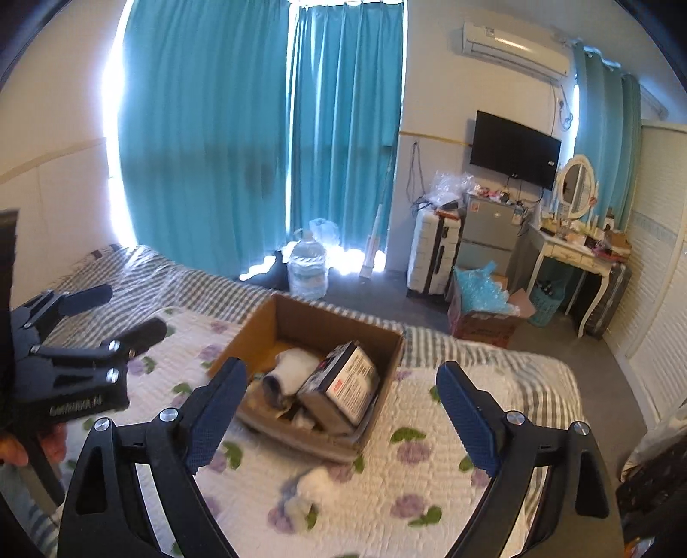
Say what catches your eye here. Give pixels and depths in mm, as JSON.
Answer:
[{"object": "brown cardboard box", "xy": [331, 317], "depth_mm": 406}, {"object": "dark tissue pack", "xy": [345, 384], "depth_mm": 329}]

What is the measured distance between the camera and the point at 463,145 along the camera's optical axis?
5.226 feet

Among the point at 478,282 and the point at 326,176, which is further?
the point at 326,176

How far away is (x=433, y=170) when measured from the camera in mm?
1770

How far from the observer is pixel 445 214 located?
1543 millimetres

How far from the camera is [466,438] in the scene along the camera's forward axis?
0.081m

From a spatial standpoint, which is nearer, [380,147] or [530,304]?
[530,304]

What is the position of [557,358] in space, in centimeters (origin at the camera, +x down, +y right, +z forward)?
(48.5, 149.3, 133.5)

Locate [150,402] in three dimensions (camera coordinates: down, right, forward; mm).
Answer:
(199, -336, 340)

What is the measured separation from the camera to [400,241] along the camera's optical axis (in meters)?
2.129

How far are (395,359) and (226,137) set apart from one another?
159.7 centimetres

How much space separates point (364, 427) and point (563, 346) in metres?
1.984

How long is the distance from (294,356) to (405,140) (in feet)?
6.256

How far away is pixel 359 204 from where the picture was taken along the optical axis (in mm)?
2156

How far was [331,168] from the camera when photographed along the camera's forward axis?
80.24 inches

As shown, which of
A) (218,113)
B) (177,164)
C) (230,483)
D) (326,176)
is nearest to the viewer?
(230,483)

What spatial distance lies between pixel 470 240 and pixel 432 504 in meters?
1.624

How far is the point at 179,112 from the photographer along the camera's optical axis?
916mm
